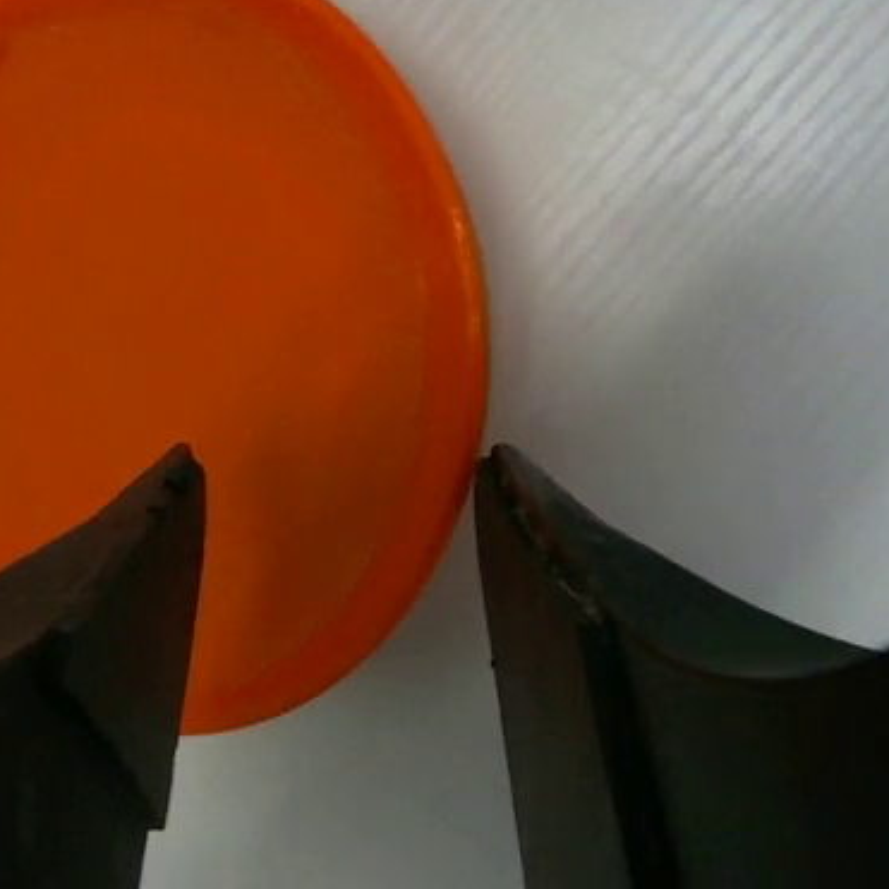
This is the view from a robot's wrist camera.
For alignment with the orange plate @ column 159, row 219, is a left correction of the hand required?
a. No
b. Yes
b
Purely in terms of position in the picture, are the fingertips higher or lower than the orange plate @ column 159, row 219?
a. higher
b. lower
b
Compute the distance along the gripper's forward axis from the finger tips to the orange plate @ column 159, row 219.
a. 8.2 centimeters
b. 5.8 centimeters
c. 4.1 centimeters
b
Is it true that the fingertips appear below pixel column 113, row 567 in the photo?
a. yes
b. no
b
